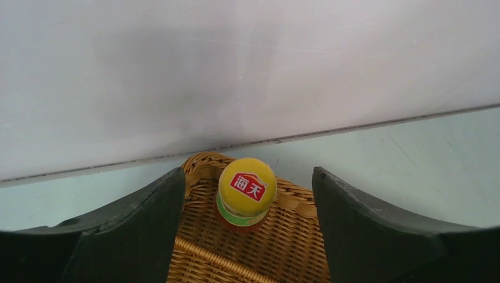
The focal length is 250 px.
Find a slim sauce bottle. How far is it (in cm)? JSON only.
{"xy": [245, 196], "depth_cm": 14.1}
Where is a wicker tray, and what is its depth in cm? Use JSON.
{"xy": [276, 254], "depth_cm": 30.2}
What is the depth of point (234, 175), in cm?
14.5
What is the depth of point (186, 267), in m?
0.289
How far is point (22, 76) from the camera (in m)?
0.181
